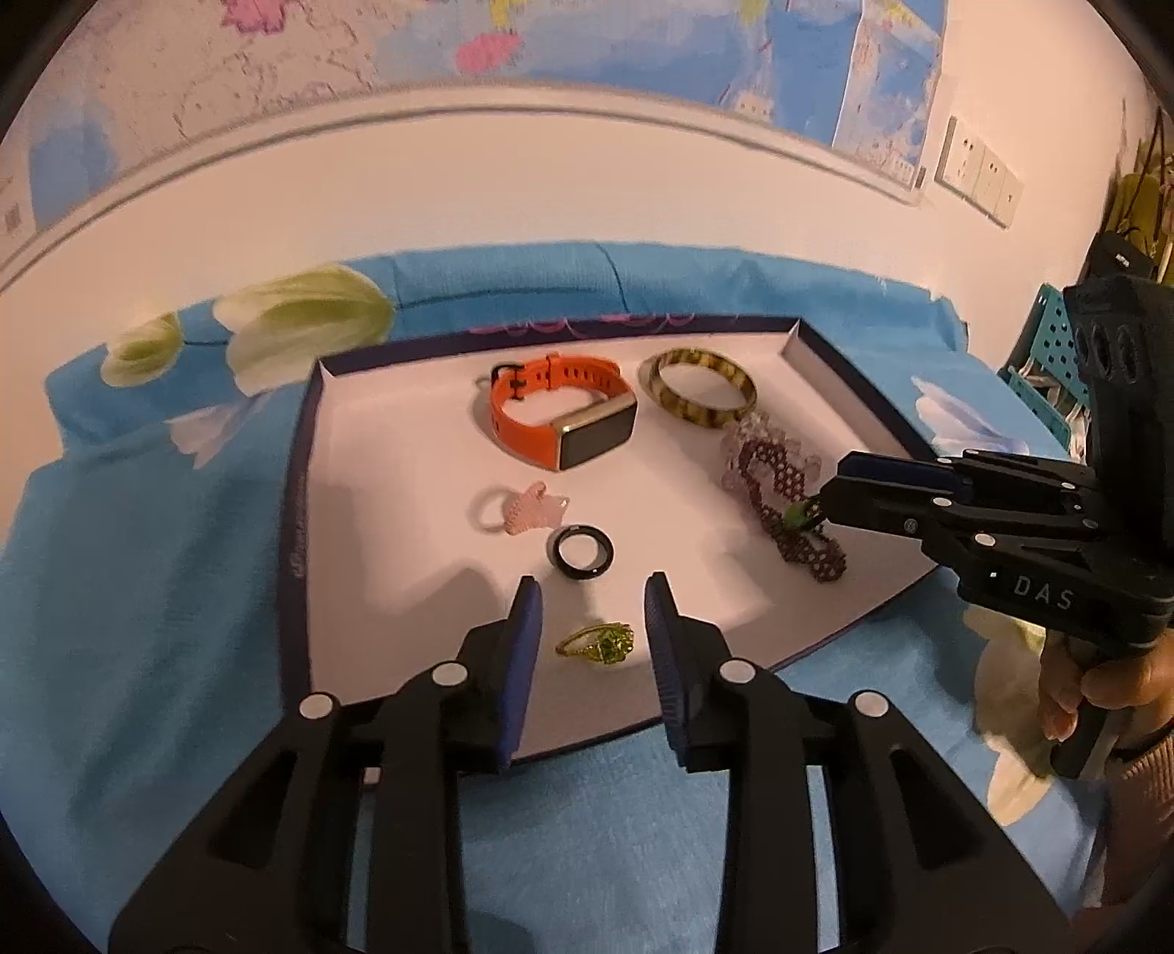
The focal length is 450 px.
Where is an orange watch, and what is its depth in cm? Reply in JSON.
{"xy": [572, 439], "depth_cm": 18.1}
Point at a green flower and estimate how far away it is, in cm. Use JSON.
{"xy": [287, 323], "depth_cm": 22.4}
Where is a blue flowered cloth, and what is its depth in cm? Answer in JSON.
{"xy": [609, 859], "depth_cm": 9.6}
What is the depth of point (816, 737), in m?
0.063
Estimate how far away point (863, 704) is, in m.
0.062
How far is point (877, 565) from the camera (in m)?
0.178
